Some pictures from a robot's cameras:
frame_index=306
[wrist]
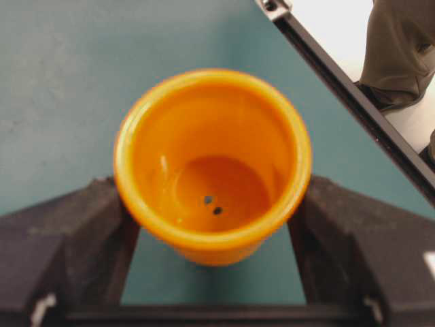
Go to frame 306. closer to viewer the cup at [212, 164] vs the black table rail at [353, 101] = cup
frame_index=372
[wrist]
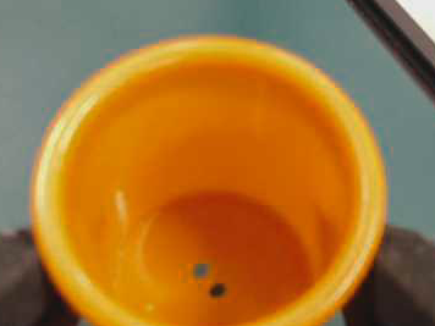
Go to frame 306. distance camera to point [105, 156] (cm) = 19.2
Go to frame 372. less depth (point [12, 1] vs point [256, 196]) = point [256, 196]
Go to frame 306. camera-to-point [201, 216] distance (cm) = 16.3
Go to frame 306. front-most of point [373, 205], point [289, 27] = point [373, 205]
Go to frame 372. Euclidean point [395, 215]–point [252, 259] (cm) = 4.4
